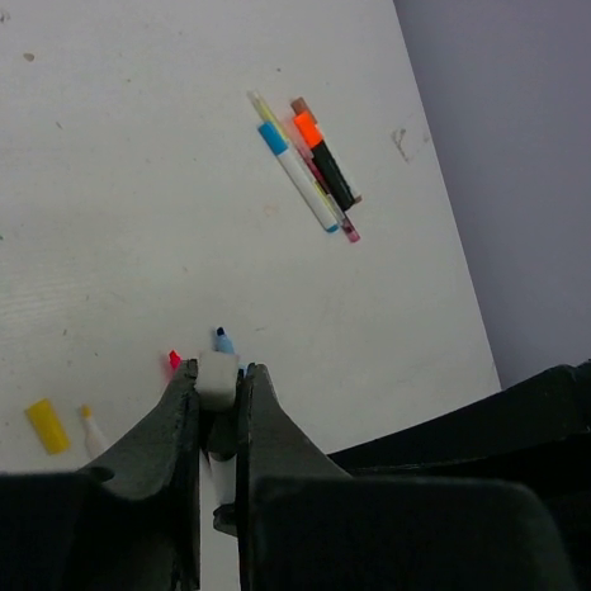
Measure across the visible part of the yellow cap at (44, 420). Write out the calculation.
True size ≈ 3.1 cm
Endpoints: (36, 403), (60, 452)
Size in pixels = √((60 - 36)² + (452 - 403)²) = 55 px
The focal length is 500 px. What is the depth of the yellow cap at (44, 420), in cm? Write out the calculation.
Distance = focal length × true size / size in pixels = 500 × 3.1 / 55 = 28.2 cm
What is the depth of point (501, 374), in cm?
73.0
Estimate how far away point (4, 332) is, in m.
0.28
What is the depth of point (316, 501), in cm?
3.7
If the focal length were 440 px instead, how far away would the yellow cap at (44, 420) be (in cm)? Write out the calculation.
Distance = focal length × true size / size in pixels = 440 × 3.1 / 55 = 24.8 cm
